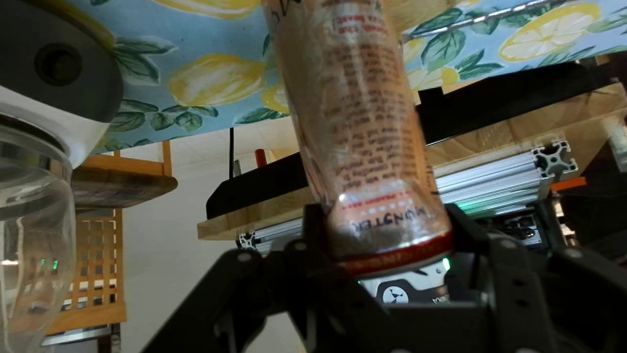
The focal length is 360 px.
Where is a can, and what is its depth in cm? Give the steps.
Location: (334, 38)
Opposite edges: (299, 145), (416, 112)
Apparent size = √((416 - 299)² + (145 - 112)²) = 122 px
True size ≈ 5.1 cm
Depth = focal length × true size / apparent size = 360 × 5.1 / 122 = 15.0 cm
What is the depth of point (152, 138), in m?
0.373
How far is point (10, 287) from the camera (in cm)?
20.5
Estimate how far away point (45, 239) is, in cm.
22.4
